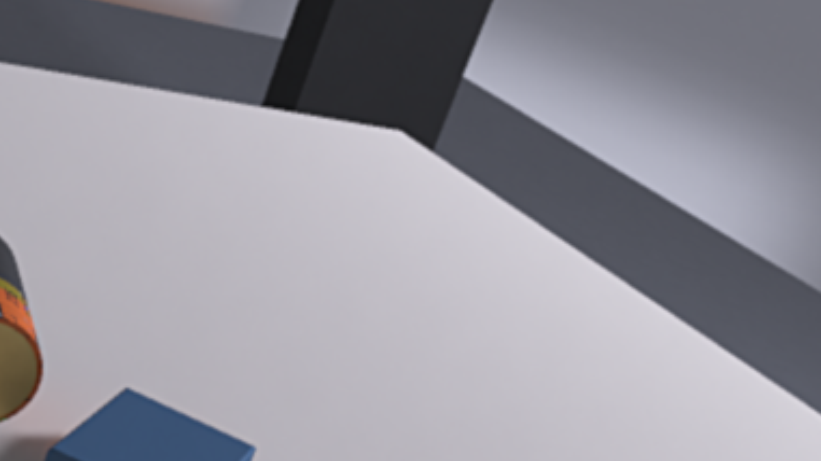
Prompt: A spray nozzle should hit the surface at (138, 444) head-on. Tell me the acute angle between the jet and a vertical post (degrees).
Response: 0

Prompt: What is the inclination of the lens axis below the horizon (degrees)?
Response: 15

